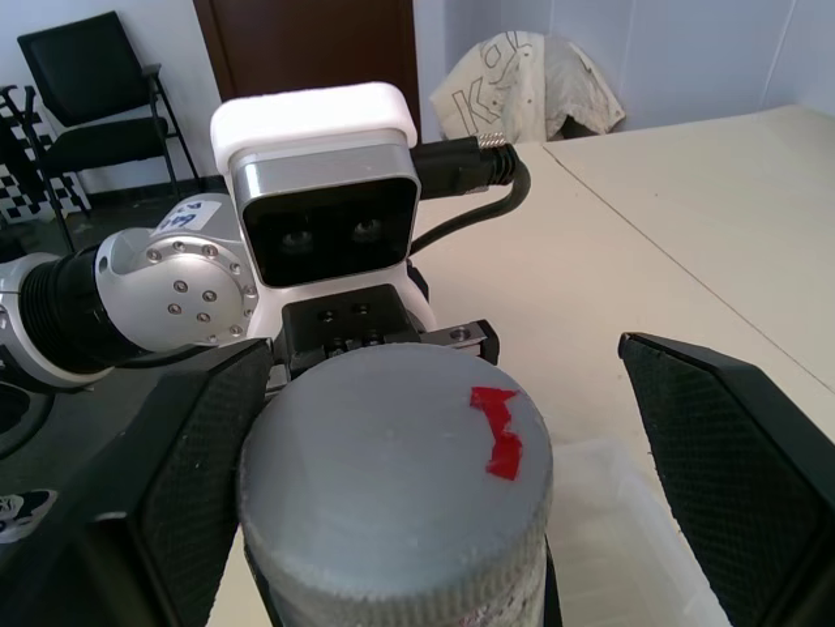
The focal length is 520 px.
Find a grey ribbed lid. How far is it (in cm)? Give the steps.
Location: (398, 502)
Edge pixels: (239, 485), (551, 485)
Apparent size = 551 − 239 = 312 px
Actual size ≈ 4.6 cm
Distance = focal length × actual size ÷ apparent size = 520 × 4.6 ÷ 312 = 7.7 cm
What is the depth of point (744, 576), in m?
0.07
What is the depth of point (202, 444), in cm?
6.7
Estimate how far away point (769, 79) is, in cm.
75.8
